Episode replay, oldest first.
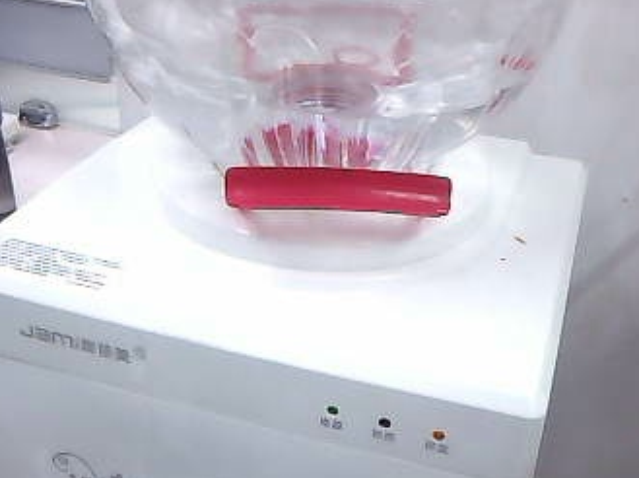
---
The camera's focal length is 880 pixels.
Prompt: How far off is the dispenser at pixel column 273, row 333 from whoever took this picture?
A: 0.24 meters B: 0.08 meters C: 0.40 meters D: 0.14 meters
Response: C

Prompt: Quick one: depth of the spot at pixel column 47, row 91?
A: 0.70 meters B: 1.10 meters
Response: B

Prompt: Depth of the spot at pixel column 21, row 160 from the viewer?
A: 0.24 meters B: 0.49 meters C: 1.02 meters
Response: C

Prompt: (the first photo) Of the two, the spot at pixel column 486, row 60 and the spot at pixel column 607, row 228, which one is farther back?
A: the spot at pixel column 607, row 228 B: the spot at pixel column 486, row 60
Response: A

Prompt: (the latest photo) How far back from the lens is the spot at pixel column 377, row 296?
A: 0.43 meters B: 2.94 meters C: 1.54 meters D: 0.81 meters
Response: A

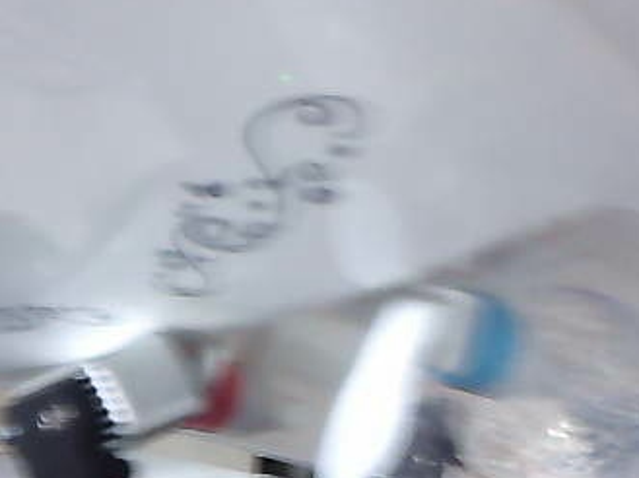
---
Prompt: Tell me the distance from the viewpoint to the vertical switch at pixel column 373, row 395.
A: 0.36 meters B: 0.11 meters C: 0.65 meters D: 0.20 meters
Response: D

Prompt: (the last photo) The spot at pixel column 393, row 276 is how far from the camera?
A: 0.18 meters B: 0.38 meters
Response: A

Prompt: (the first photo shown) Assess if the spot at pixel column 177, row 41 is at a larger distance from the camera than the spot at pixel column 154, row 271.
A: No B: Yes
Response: A

